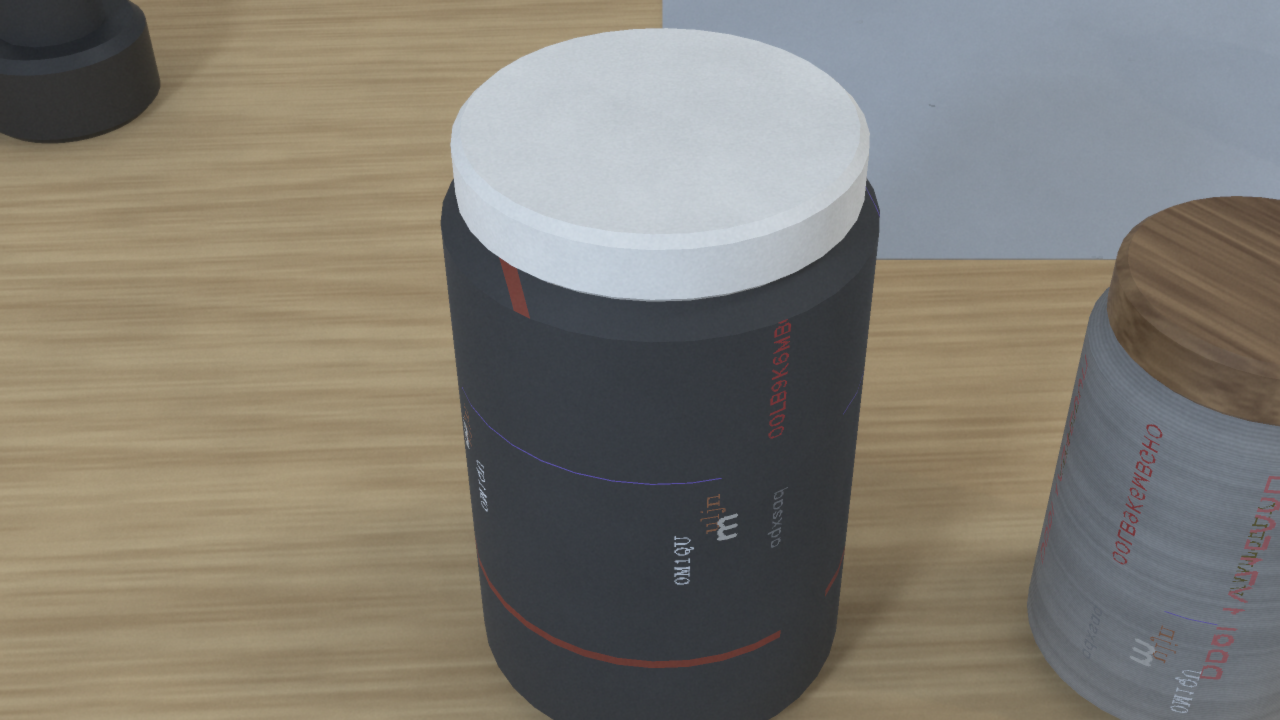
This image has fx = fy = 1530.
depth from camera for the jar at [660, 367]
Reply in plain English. Depth: 28.4cm.
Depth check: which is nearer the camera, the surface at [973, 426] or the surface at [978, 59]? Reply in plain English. The surface at [973, 426] sits closer.
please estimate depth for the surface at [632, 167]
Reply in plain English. Somewhere near 28.9cm.
